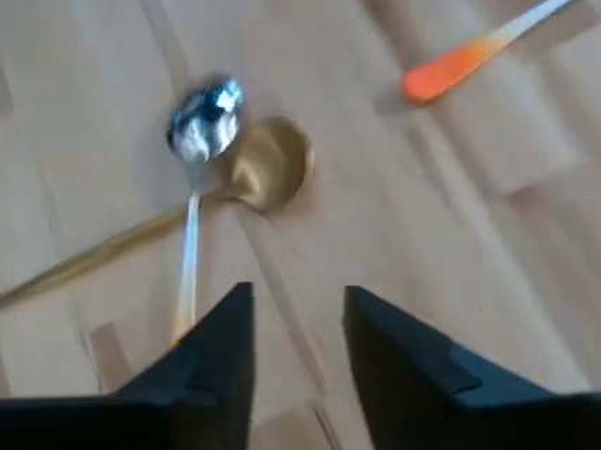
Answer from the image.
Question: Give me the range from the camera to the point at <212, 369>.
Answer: Approximately 63 millimetres.

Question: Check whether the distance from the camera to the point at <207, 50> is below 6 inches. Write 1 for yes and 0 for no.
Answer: 0

